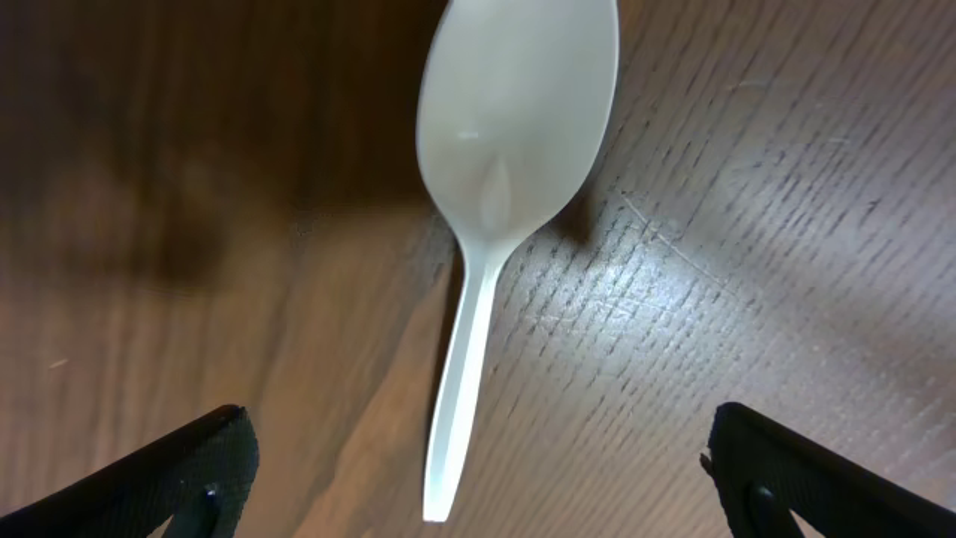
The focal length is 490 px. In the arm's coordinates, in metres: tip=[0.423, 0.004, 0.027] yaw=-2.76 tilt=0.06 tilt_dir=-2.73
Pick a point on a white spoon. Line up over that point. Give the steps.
White spoon: pixel (523, 57)
Where the gripper would land: (465, 339)
Offset right in the image ~ 0.011 m
Offset up in the image ~ 0.070 m
Image right, in the arm's axes = (cos(yaw), sin(yaw)) = (cos(-2.76), sin(-2.76)) = (-0.928, -0.372)
Image up, in the arm's axes = (-sin(yaw), cos(yaw)) = (0.372, -0.928)
Move = offset right * image right + offset up * image up = 0.011 * (-0.928, -0.372) + 0.070 * (0.372, -0.928) = (0.016, -0.069) m
New position = tip + move = (0.423, 0.004) + (0.016, -0.069) = (0.439, -0.065) m
Distance to move = sqrt(0.016**2 + (-0.069)**2) = 0.071 m
Already lined up (within 0.02 m)? 0.071 >= 0.02, so no
